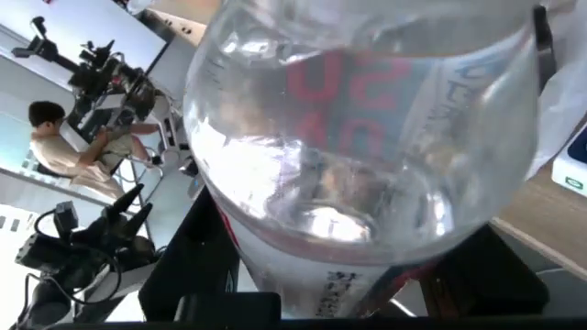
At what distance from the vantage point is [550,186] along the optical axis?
0.392 metres

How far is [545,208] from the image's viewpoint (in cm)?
38.7

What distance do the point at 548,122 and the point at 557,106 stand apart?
0.023 metres

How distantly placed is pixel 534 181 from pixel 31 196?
324.8 centimetres

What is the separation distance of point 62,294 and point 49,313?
3.3cm

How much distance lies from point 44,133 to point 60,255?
2.768 meters

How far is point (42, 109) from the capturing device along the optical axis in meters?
2.720

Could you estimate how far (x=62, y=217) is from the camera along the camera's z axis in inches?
21.01

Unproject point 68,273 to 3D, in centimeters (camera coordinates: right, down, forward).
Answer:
(-41.3, 20.0, 54.0)

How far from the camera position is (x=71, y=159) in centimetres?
265.4

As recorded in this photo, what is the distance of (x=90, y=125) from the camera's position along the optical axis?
4.721ft

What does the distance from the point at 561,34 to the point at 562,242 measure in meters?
0.267

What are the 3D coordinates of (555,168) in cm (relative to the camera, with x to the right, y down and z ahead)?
(30.5, 0.5, 35.2)

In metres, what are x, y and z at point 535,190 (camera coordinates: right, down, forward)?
(0.321, 0.035, 0.400)

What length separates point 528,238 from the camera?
385 mm

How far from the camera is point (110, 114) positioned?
4.950ft

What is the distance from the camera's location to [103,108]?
4.768 feet
